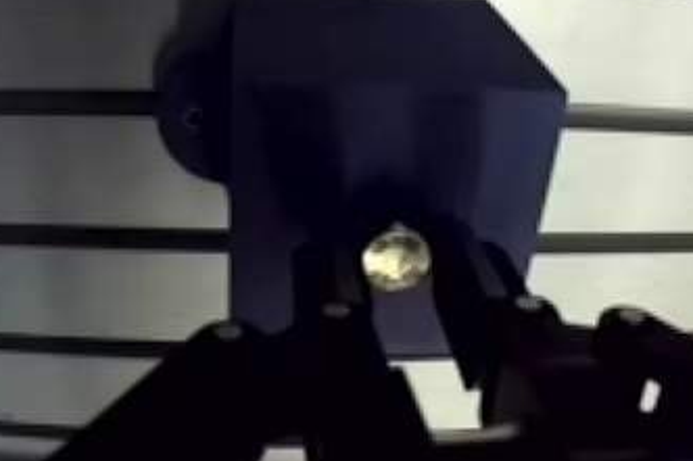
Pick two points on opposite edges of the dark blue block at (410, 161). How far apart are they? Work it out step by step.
Actual size ~ 7.4 cm
Edge pixels: (230, 159), (552, 164)
Size in the image = sqrt((552 - 230)**2 + (164 - 159)**2) = 322 px
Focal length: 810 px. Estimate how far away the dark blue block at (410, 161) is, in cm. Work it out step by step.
Distance from the camera = focal length * actual size / size in the image = 810 * 7.4 / 322 = 18.6 cm
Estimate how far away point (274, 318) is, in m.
0.194
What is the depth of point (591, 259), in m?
0.275
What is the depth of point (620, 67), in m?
0.238
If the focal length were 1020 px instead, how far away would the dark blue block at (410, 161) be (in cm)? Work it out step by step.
Distance from the camera = focal length * actual size / size in the image = 1020 * 7.4 / 322 = 23.4 cm
